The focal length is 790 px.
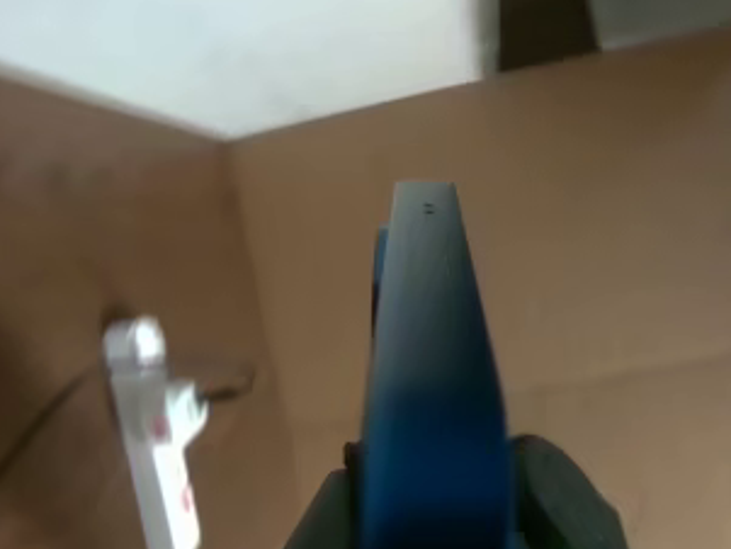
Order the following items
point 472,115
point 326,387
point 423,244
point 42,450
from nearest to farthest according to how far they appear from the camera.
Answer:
point 423,244, point 42,450, point 472,115, point 326,387

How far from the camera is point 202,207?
3.103ft

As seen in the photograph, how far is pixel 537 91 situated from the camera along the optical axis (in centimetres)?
99.7

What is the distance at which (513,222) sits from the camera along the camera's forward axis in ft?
3.331

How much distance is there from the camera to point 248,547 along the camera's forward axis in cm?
89.8

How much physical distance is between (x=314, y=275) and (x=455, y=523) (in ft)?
3.331

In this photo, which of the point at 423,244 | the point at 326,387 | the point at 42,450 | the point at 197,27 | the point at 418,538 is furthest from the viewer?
the point at 326,387

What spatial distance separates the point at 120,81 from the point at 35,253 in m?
0.146

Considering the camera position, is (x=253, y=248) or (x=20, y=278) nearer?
(x=20, y=278)

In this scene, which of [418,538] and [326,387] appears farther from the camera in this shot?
[326,387]

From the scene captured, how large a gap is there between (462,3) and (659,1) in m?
0.473

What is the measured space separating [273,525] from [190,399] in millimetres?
362

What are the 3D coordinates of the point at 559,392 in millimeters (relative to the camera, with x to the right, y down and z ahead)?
(253, 152, 1018)

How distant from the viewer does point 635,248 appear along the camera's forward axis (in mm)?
985

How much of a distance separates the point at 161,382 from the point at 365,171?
0.465 meters

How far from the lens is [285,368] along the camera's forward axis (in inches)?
43.11

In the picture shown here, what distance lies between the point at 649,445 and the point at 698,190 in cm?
33.0

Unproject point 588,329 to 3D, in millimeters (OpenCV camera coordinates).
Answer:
(289, 70, 1005)

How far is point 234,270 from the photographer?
1.020 m

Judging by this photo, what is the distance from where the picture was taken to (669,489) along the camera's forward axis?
995mm

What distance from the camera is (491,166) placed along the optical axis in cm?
101.6

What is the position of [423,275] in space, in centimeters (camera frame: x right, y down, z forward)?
(0.7, 0.0, 9.2)

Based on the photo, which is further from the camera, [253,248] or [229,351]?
[253,248]
